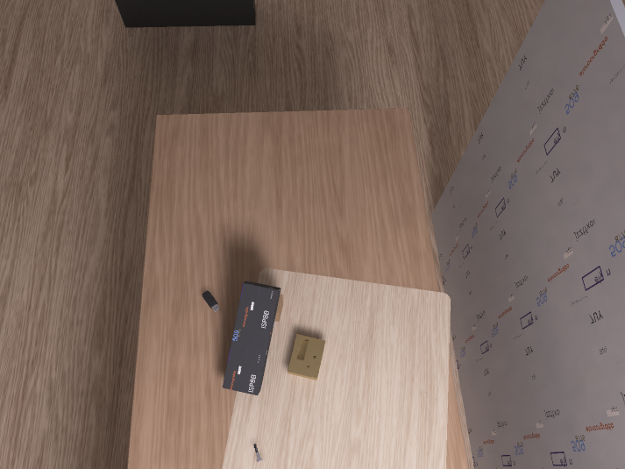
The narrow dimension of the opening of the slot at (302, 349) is 1.4 cm.
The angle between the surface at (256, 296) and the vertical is 65°.
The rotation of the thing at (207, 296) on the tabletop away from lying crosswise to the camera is 52°.
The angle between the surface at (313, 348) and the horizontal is 0°.
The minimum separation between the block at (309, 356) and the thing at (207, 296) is 17.1 cm.
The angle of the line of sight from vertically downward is 24°.
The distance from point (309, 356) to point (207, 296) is 25.0 cm.
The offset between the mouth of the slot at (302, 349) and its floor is 1.3 cm.
